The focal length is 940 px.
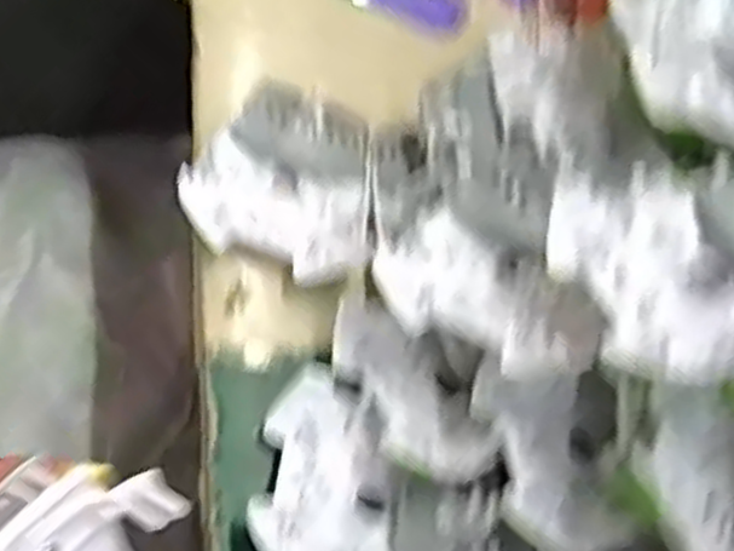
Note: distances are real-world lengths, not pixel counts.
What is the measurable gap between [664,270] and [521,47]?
212mm

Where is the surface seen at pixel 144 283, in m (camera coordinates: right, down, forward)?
(-0.183, 0.006, 0.767)

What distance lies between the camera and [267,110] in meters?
0.542

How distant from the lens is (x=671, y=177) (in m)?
0.473

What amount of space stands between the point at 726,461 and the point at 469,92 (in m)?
0.222

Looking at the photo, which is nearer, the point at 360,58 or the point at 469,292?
the point at 469,292

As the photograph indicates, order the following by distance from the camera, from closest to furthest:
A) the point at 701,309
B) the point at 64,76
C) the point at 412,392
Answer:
the point at 701,309 → the point at 412,392 → the point at 64,76

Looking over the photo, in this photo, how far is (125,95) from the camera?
2.507 feet

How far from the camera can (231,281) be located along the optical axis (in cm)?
49.8

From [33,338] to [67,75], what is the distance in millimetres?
220

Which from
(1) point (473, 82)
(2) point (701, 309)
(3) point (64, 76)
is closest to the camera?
(2) point (701, 309)

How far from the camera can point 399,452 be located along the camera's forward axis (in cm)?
45.6

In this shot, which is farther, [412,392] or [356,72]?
[356,72]

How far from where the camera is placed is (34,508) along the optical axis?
30.1 centimetres

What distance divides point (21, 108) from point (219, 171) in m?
0.325

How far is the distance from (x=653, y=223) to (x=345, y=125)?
0.173 metres

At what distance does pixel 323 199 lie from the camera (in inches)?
20.99

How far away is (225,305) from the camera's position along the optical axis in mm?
494

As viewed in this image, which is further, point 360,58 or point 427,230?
point 360,58

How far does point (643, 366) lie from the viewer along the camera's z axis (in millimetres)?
410

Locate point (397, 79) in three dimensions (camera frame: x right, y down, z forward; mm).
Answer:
(14, -116, 594)

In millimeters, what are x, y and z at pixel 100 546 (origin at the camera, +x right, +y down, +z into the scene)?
(-103, 107, 355)

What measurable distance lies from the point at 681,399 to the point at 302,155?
0.728 ft
